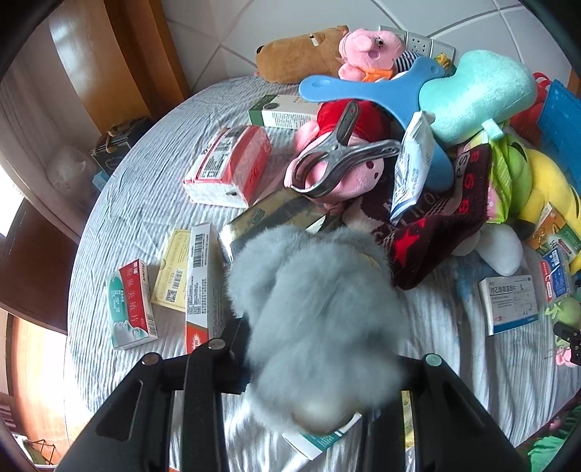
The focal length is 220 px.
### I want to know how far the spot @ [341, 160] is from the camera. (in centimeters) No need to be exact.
18 centimeters

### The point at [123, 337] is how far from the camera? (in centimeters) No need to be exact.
20 centimeters

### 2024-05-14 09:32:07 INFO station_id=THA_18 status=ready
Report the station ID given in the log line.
THA_18

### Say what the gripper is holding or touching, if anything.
The gripper has a fluffy grey object between its fingers.

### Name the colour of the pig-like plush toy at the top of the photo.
Pink

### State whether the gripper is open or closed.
The gripper is partly open, with its fingers spread apart.

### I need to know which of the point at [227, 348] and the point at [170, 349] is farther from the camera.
the point at [170, 349]

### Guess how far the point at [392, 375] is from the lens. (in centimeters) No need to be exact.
6 centimeters

